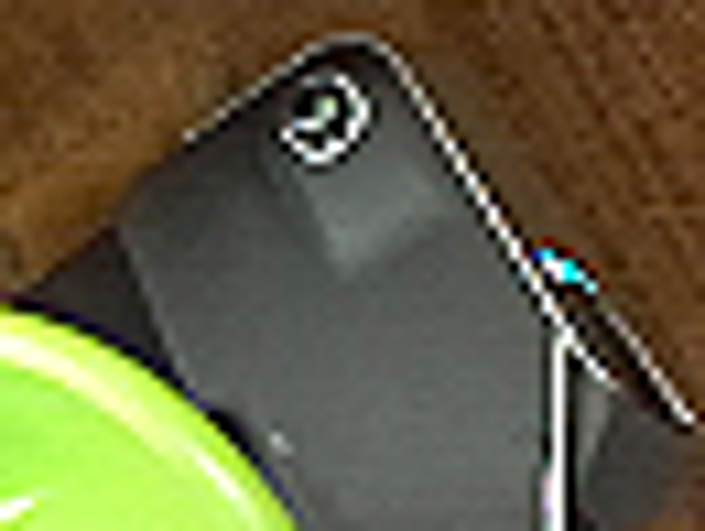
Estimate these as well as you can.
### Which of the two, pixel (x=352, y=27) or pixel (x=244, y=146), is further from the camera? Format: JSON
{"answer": "pixel (x=352, y=27)"}

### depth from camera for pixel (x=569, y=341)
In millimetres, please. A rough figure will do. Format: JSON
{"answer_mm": 546}

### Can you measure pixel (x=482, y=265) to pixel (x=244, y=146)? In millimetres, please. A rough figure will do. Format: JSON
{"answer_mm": 180}

